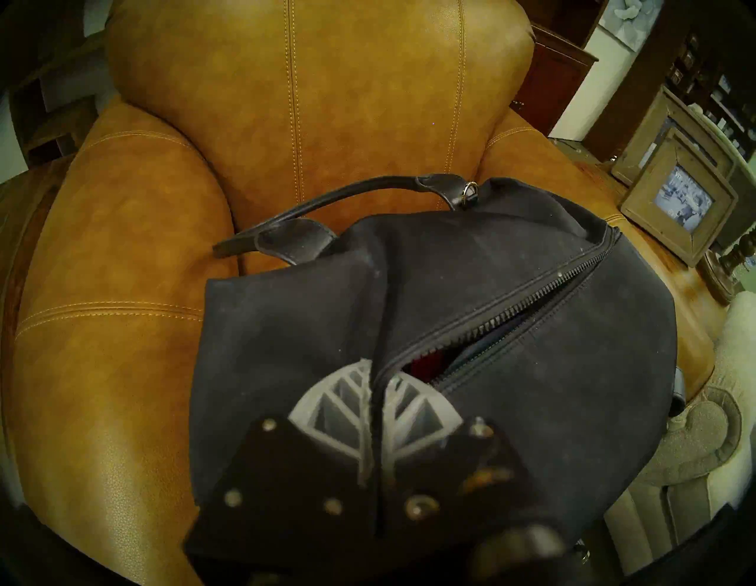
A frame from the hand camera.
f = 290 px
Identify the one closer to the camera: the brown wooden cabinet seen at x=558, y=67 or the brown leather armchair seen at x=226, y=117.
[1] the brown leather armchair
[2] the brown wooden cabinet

[1]

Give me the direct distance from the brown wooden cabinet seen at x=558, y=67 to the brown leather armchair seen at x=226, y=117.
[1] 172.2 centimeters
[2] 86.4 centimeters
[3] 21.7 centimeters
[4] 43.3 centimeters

[1]

